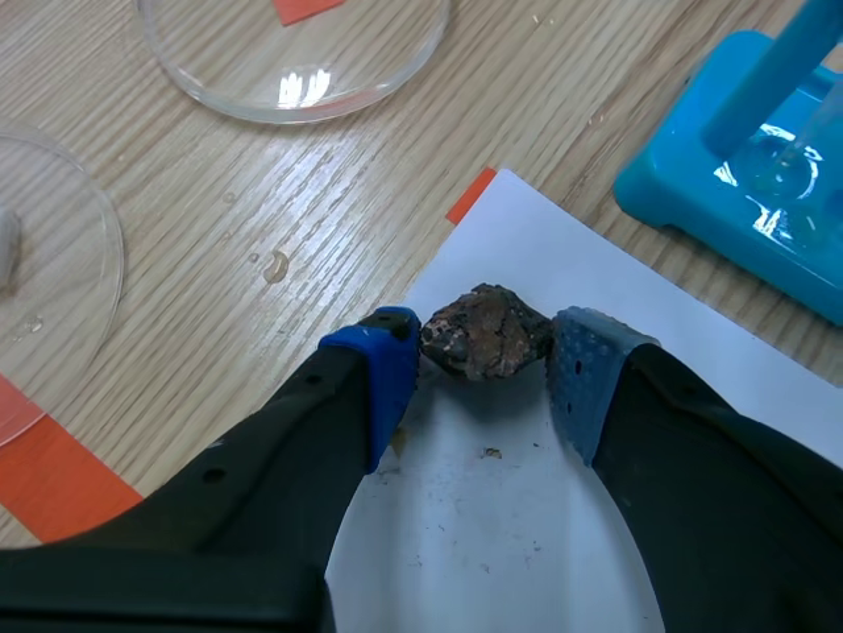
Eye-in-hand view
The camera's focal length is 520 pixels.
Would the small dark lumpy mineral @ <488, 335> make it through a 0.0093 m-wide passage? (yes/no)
no
